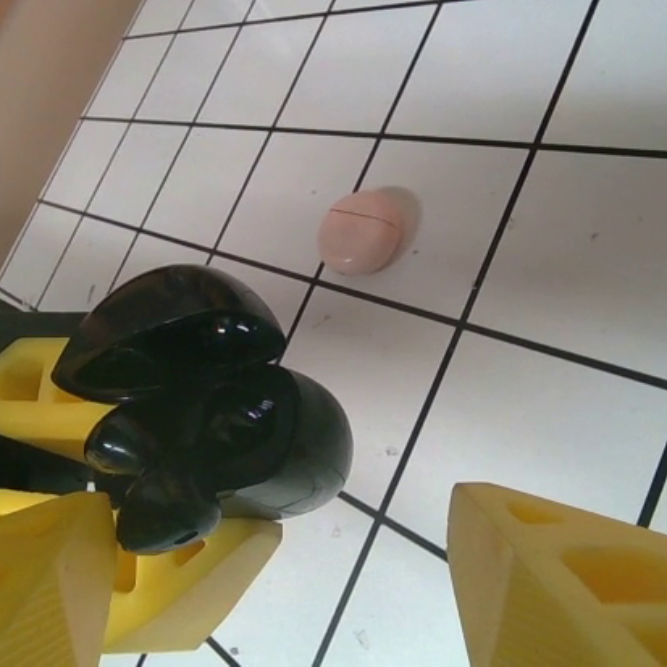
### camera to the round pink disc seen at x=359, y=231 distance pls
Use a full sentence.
The estimated depth of the round pink disc seen at x=359, y=231 from the camera is 35.0 centimeters.

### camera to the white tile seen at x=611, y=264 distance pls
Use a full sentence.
The estimated depth of the white tile seen at x=611, y=264 from the camera is 27.7 centimeters.

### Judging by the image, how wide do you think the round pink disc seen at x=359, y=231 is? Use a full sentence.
A grasp on the round pink disc seen at x=359, y=231 requires a jaw opening of about 4.8 centimeters.

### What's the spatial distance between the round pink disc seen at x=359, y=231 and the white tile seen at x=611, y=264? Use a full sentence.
The vector from the round pink disc seen at x=359, y=231 to the white tile seen at x=611, y=264 has a length of 12.5 centimeters.

